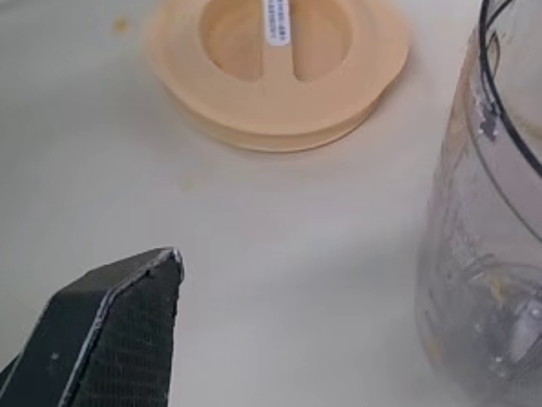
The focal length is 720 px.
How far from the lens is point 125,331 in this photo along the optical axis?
0.254ft

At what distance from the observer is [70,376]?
0.065 meters

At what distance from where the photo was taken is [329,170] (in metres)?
0.363

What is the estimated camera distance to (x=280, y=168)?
36.3cm

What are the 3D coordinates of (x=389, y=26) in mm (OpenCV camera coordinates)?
(66, -97, 395)

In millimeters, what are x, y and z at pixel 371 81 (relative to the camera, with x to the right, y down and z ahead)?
(52, -63, 373)

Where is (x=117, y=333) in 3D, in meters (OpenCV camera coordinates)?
(-0.016, 0.014, 0.076)

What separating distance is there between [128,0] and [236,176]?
0.438ft

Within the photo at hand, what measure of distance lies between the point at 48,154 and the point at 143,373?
0.983 feet

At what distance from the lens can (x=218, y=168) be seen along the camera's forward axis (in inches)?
14.21

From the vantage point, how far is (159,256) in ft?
0.327

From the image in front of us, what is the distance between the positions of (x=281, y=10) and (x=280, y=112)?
0.064 meters

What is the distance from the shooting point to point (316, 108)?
0.359 m

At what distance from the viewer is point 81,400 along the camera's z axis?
65mm

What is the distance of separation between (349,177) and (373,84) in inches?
2.02

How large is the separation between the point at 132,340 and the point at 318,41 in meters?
0.329

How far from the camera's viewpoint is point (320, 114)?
1.174ft
